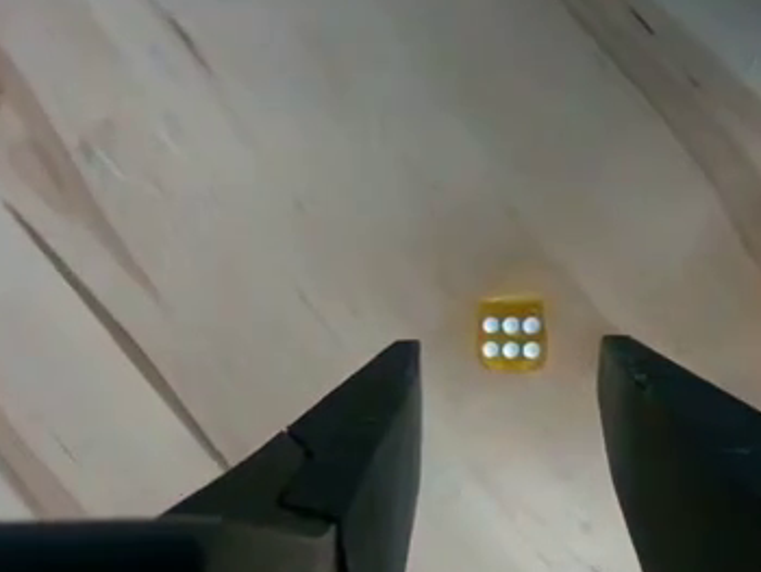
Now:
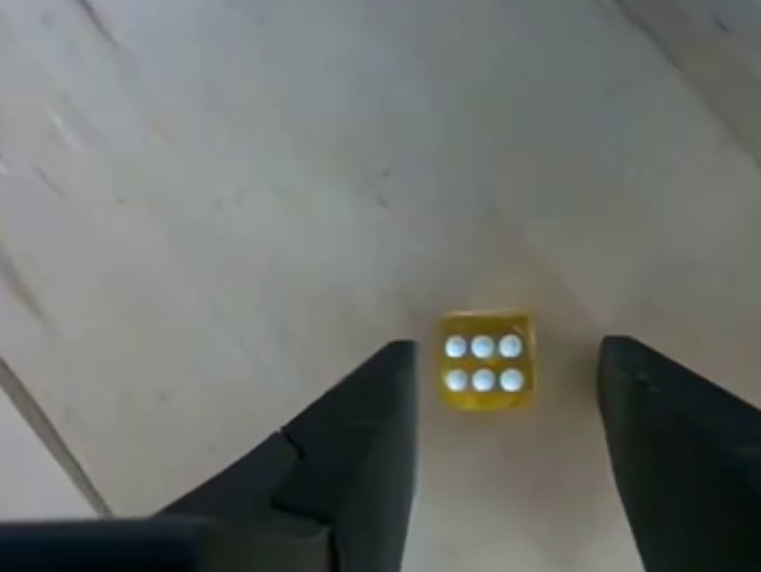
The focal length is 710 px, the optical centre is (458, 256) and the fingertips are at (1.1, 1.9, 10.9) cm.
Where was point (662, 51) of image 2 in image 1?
[646, 98]
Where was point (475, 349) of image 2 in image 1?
[504, 327]
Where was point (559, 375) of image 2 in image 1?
[567, 347]
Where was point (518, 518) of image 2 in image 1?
[533, 450]
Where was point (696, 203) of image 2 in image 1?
[668, 217]
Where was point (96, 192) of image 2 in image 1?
[196, 193]
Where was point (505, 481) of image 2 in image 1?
[524, 424]
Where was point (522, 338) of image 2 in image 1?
[540, 319]
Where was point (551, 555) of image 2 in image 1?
[557, 474]
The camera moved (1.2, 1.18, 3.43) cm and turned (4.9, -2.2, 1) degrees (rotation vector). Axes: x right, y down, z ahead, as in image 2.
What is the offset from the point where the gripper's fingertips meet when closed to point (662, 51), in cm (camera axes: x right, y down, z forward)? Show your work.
In image 1: (646, 98)
Lens distortion: small
Without the rotation = (646, 98) rotated by (-4.9, 2.2, -1) degrees = (670, 156)
Parallax in y = 156 - 51 = 105 px
Pixels from centre = 156 - 256 = -100 px
Depth = (focal length · move down - pixels from centre · move ahead) / parallax = (710 · 1.18 - (-100) · 3.43) / 105 = (837.8 - (-343)) / 105 = 1180.8 / 105 = 11.2 cm
Right of the camera = (x - centre x) · depth / focal length = (662 - 458) · 11.2 / 710 = 3.2 cm
Down from the camera = (y - centre y) · depth / focal length = (51 - 256) · 11.2 / 710 = -3.2 cm
From the fingertips = (right, down, depth) - fingertips = (3.2, -3.2, 11.2) - (1.1, 1.9, 10.9) = (2.1, -5.1, 0.3) cm
Would closing now pinch that exact spot? no
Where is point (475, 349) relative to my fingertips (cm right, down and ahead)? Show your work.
In image 1: (504, 327)
Lens distortion: small
Without the rotation = (504, 327) rotated by (-4.9, 2.2, -1) degrees = (534, 388)
Parallax in x = 534 - 475 = 59 px
Pixels from centre = 534 - 458 = 76 px
Depth = (focal length · move right - pixels from centre · move ahead) / parallax = (710 · 1.2 - 76 · 3.43) / 59 = (852 - 260.68) / 59 = 591.32 / 59 = 10.0 cm
Right of the camera = (x - centre x) · depth / focal length = (475 - 458) · 10.0 / 710 = 0.2 cm
Down from the camera = (y - centre y) · depth / focal length = (349 - 256) · 10.0 / 710 = 1.3 cm
From the fingertips = (right, down, depth) - fingertips = (0.2, 1.3, 10.0) - (1.1, 1.9, 10.9) = (-0.9, -0.6, -0.9) cm
Would closing now pinch that exact spot? yes
